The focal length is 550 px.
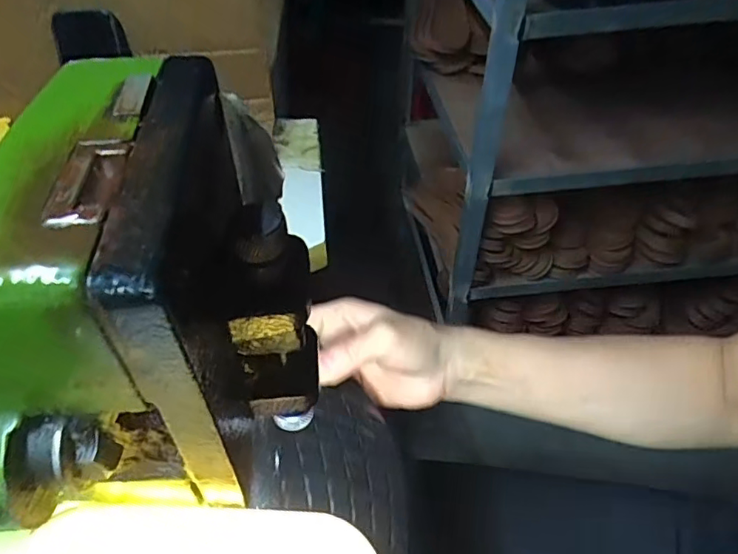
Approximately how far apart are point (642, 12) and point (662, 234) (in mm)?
483

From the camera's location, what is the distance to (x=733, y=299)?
4.119 ft

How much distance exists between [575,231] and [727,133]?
0.271 meters

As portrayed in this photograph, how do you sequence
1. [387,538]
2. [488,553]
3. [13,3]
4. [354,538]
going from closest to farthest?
[354,538] < [387,538] < [488,553] < [13,3]

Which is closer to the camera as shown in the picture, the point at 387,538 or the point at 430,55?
the point at 387,538

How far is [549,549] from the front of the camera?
0.526m

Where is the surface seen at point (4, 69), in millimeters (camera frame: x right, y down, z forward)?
(-515, -292, 754)

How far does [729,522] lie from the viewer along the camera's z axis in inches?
19.36

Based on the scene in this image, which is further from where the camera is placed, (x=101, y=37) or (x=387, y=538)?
(x=101, y=37)

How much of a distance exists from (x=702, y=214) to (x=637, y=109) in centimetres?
26.5

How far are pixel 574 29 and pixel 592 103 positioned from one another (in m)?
0.298

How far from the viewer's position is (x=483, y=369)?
0.385 m

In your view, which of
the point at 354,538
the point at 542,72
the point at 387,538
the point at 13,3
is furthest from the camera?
the point at 542,72

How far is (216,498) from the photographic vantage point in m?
0.126

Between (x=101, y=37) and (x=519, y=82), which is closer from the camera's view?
(x=101, y=37)

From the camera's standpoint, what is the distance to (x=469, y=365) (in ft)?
1.250

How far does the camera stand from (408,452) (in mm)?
704

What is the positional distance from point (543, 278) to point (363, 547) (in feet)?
3.326

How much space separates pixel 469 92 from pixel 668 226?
481mm

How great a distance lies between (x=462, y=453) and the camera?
0.721 metres

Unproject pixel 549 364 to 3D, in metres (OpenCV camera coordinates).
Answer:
(0.125, 0.061, 0.394)

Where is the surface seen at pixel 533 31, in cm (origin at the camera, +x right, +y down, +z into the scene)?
(19.9, -29.8, 69.9)

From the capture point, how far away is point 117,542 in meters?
0.111
